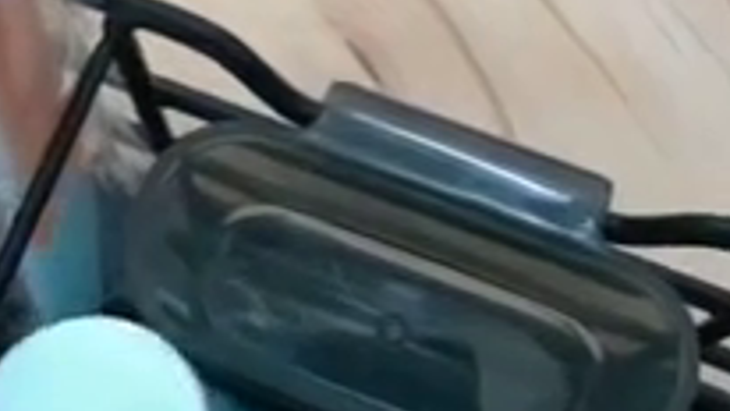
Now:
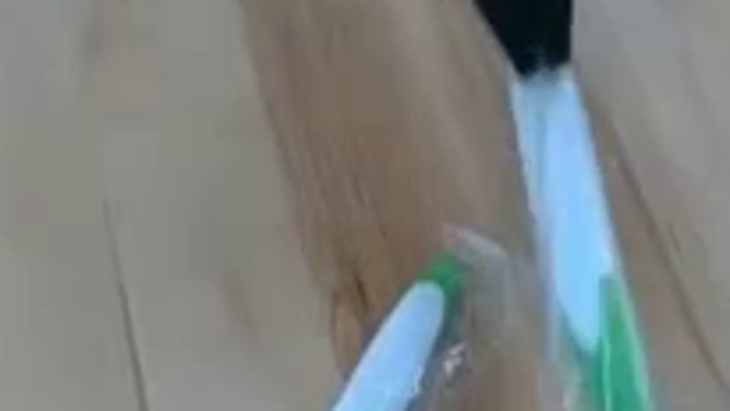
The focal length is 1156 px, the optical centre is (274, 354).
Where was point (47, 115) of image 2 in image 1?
out of view
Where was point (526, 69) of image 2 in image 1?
moved
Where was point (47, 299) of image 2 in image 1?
out of view
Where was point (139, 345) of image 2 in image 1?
out of view
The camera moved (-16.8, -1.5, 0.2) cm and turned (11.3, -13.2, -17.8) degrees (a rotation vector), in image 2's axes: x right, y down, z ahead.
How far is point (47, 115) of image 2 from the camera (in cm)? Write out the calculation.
Match in image 1: out of view, so can't triangulate
Depth by eye: about 29.9 cm
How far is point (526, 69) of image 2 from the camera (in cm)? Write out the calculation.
Match in image 1: it moved, so can't triangulate
Depth by eye: about 19.1 cm
